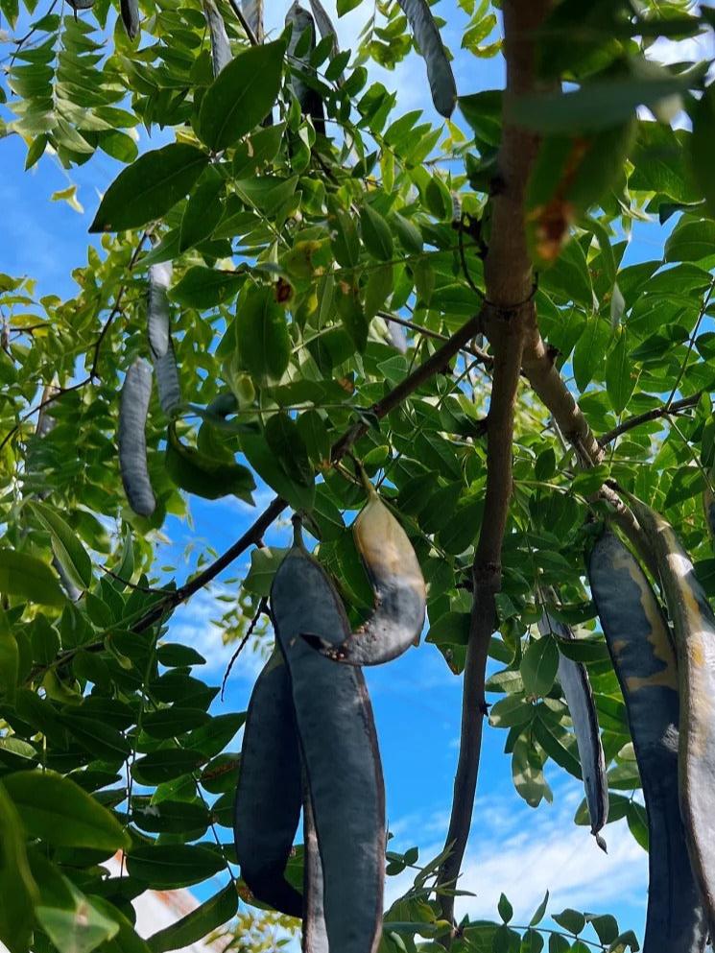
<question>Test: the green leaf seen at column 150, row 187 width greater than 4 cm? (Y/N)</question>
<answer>N</answer>
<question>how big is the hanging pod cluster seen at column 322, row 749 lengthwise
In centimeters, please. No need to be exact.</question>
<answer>15 cm</answer>
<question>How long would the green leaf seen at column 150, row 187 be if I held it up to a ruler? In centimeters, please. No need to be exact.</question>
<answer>5 cm</answer>
